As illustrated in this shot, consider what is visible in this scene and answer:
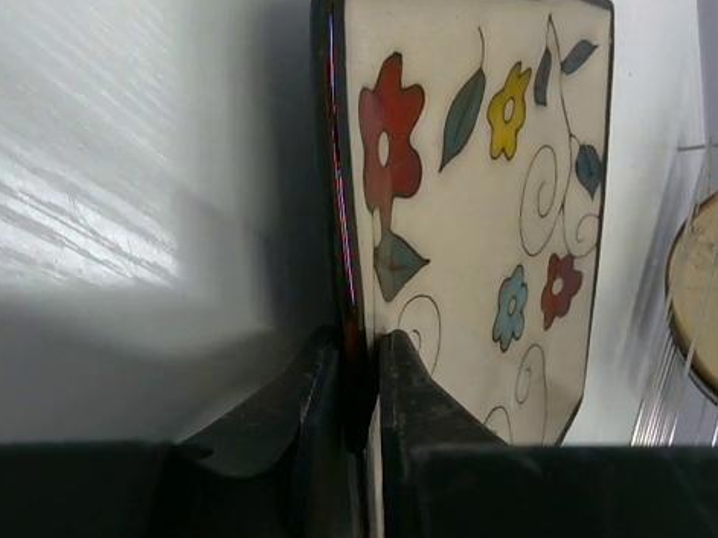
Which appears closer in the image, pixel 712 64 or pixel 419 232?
pixel 419 232

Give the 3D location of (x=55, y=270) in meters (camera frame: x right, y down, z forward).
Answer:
(-0.049, 0.000, 0.099)

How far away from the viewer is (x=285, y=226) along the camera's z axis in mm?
140

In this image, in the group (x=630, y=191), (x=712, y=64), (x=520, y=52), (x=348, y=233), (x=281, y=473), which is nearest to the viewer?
(x=281, y=473)

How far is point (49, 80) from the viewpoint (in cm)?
9.3

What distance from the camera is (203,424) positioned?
0.13 meters

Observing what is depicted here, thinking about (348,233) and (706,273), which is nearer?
(348,233)

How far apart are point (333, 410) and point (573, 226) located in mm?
153

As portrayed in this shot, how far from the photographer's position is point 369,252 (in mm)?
132

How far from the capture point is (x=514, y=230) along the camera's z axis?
7.51 inches

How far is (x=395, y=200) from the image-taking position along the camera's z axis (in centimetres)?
13.8

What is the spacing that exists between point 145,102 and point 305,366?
0.06 meters

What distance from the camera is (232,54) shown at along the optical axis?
4.72 inches

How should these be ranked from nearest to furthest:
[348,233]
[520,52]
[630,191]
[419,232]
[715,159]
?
[348,233] < [419,232] < [520,52] < [630,191] < [715,159]

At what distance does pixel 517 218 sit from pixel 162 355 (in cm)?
12.1

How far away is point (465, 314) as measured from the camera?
0.17 metres

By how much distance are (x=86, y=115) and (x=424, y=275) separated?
0.280ft

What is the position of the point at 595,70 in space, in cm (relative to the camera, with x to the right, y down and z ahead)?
(9.2, -7.7, 22.7)

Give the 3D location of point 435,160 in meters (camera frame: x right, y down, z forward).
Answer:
(0.019, -0.027, 0.149)

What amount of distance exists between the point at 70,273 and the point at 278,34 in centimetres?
6.5

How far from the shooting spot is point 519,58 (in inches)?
6.99

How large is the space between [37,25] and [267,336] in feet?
0.25
